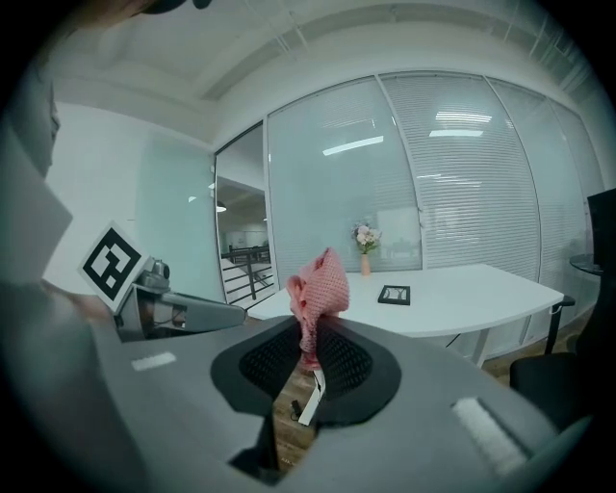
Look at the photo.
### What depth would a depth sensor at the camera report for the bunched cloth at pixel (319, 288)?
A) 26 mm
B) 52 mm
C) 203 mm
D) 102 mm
D) 102 mm

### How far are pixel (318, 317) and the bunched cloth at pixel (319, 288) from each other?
21 mm

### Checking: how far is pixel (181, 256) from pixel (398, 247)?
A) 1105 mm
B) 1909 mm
B) 1909 mm

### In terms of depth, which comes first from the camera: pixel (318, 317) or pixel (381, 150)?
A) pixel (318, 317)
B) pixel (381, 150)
A) pixel (318, 317)

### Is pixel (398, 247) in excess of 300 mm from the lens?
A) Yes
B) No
A) Yes

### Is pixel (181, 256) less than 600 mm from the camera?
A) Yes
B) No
B) No

